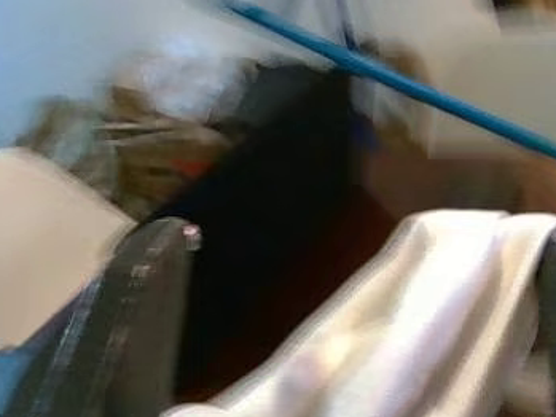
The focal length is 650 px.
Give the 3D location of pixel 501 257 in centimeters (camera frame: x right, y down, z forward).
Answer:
(3.9, 0.8, 11.2)

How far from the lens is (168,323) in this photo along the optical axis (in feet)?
0.33

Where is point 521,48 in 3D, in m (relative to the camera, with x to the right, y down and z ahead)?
(0.315, -0.207, 0.807)

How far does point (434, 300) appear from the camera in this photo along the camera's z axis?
114 millimetres

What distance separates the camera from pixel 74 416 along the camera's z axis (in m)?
0.07

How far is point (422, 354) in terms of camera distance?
111mm

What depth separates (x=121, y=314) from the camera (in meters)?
0.08

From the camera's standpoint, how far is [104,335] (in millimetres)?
79

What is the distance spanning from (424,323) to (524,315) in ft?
0.06

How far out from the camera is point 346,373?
116mm

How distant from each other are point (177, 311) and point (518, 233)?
60mm

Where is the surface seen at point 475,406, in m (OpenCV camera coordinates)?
(0.033, 0.033, 0.109)

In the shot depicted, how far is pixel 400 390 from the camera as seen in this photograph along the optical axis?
0.11 metres

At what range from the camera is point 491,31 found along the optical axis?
824 millimetres

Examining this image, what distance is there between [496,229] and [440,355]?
0.080ft
